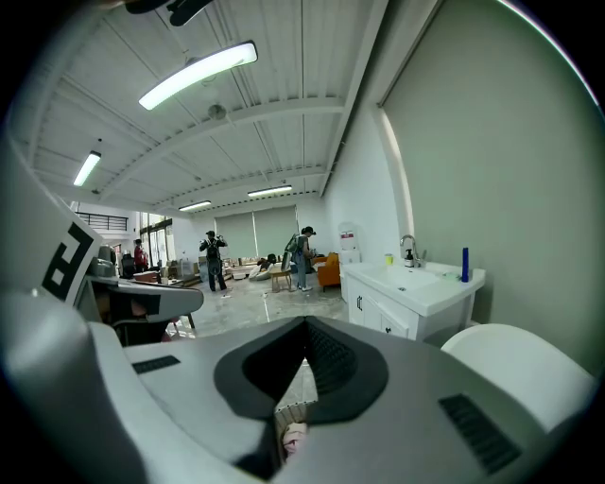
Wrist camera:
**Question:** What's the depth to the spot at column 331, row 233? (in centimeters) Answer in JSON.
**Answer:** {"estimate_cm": 444.4}

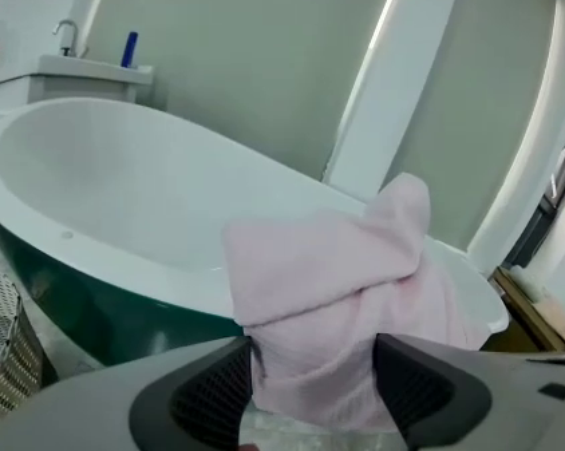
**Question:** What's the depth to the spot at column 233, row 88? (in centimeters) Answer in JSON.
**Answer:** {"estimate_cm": 80.1}

